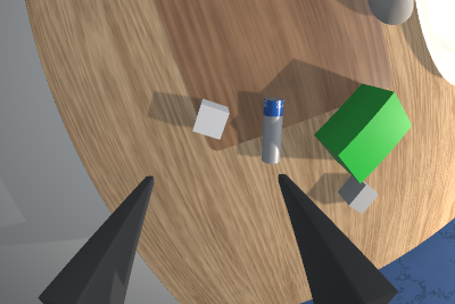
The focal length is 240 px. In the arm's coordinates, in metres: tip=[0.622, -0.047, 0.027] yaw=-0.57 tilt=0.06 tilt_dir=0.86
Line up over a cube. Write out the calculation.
Cube: pixel (211, 118)
Where the gripper would land: (214, 126)
Gap right in the image: about -0.003 m
Gap up in the image: about 0.007 m
Image right, in the arm's axes = (cos(yaw), sin(yaw)) = (cos(-0.57), sin(-0.57)) = (0.842, -0.540)
Image up, in the arm's axes = (-sin(yaw), cos(yaw)) = (0.540, 0.842)
Move = gap right * image right + gap up * image up = -0.003 * (0.842, -0.540) + 0.007 * (0.540, 0.842) = (0.001, 0.008) m
Target = tip + move = (0.622, -0.047) + (0.001, 0.008) = (0.623, -0.039) m
Length of the move = sqrt(0.001^2 + 0.008^2) = 0.008 m
Lined up already (within 0.02 m)? 0.008 < 0.02, so yes
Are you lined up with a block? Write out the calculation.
Block: pixel (364, 130)
Where the gripper would land: (214, 126)
Gap right in the image: about 0.145 m
Gap up in the image: about 0.002 m
Image right, in the arm's axes = (cos(yaw), sin(yaw)) = (cos(-0.57), sin(-0.57)) = (0.842, -0.540)
Image up, in the arm's axes = (-sin(yaw), cos(yaw)) = (0.540, 0.842)
Move = gap right * image right + gap up * image up = 0.145 * (0.842, -0.540) + 0.002 * (0.540, 0.842) = (0.123, -0.077) m
Target = tip + move = (0.622, -0.047) + (0.123, -0.077) = (0.745, -0.124) m
Length of the move = sqrt(0.123^2 + (-0.077)^2) = 0.145 m
Lined up (within 0.02 m)? 0.145 >= 0.02, so no
